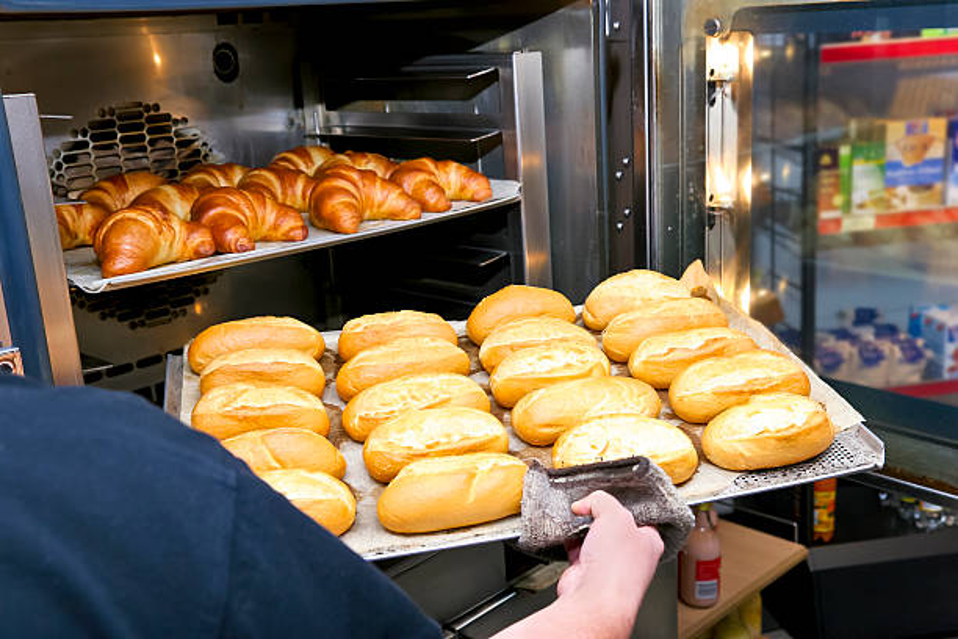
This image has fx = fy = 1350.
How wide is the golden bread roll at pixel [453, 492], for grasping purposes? Something like 58 millimeters.
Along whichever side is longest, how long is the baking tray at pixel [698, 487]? Approximately 611 millimeters.
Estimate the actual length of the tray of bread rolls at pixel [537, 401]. That's around 616 millimeters.
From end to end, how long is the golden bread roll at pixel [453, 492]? Best guess, 125 millimeters.
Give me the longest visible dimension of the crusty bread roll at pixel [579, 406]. It comes to about 133 millimeters.
